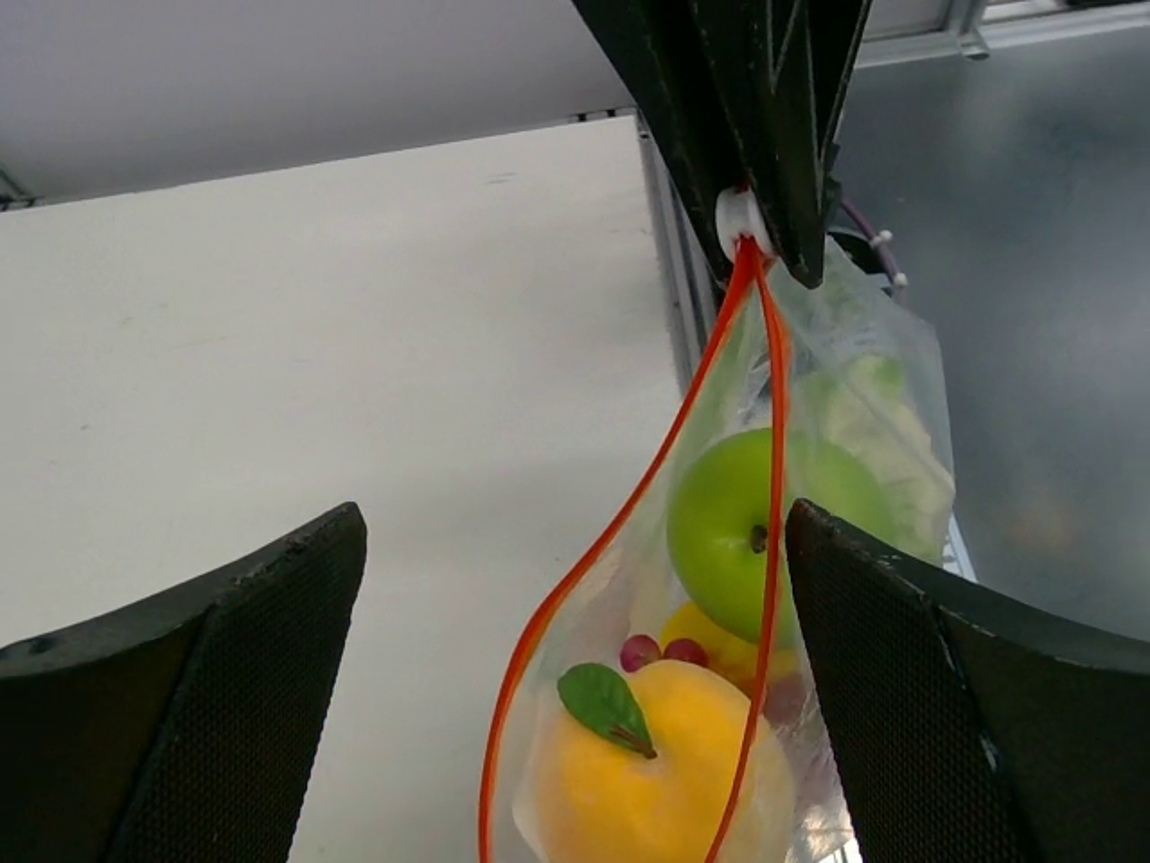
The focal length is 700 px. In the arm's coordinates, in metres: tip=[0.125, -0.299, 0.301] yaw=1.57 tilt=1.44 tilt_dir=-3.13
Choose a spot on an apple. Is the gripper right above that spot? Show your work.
Apple: at (728, 522)
Where the gripper would land: (651, 741)
Error right in the picture ≈ 0.040 m
Error up in the picture ≈ 0.038 m
Picture right, in the arm's axes = (cos(yaw), sin(yaw)) = (cos(1.57), sin(1.57)) = (0.001, 1.000)
Picture up, in the arm's axes = (-sin(yaw), cos(yaw)) = (-1.000, 0.001)
Move = error right * picture right + error up * picture up = 0.040 * (0.001, 1.000) + 0.038 * (-1.000, 0.001) = (-0.038, 0.040) m
Target = tip + move = (0.125, -0.299) + (-0.038, 0.040) = (0.087, -0.259) m
Length of the move = sqrt((-0.038)^2 + 0.040^2) = 0.055 m
Lined up (within 0.02 m)? 0.055 >= 0.02, so no
